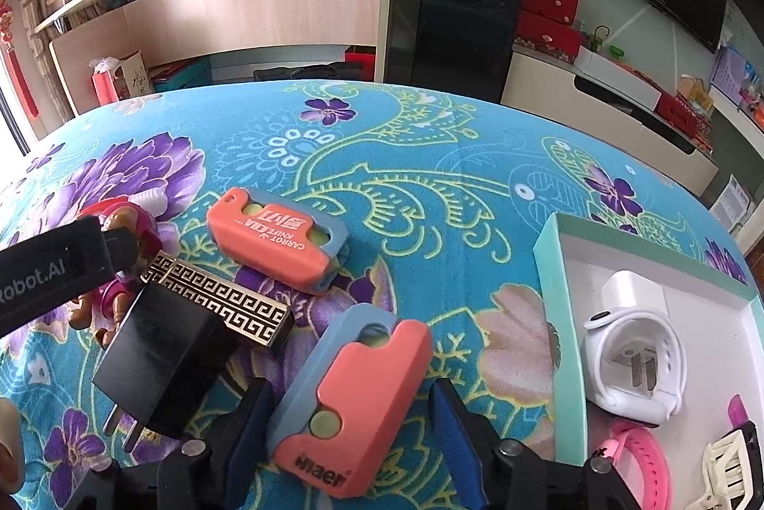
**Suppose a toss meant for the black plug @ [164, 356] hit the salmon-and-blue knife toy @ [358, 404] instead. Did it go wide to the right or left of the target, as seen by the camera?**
Right

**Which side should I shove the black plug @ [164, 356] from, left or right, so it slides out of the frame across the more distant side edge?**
Left

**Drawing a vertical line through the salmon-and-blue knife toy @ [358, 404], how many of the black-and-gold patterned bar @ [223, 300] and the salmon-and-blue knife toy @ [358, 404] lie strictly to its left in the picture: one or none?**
One

